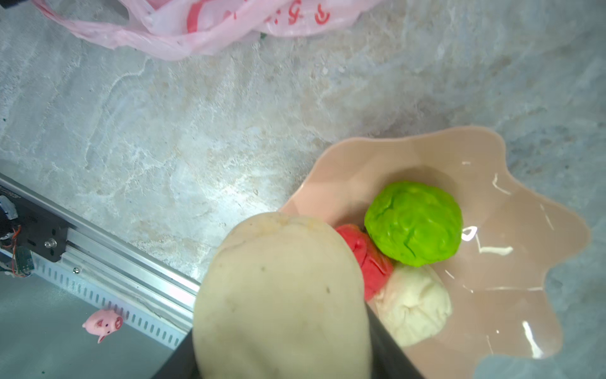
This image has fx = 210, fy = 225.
1. The point at x=338, y=112 from the point at x=198, y=243, distance? (Unit: inches) No need to be exact. Reply in plain English.
That's roughly 9 inches.
2. How far is the point at x=116, y=254 to the point at x=403, y=213? (Unit: inches) No need to be exact. Reply in plain English.
Looks like 15 inches.
3. what depth is the point at x=403, y=213 at
(Unit: inches) No need to be exact. Reply in plain English.
Approximately 6 inches.
4. the depth at the point at x=174, y=243? (Unit: inches) No need to be exact. Reply in plain English.
Roughly 11 inches.
5. depth from camera for the point at x=116, y=254
(Unit: inches) No need to be exact. Reply in plain English.
The point at x=116, y=254 sits about 12 inches away.
6. Range to the point at x=198, y=243? (Unit: inches) No need to be exact. Reply in plain English.
11 inches from the camera.
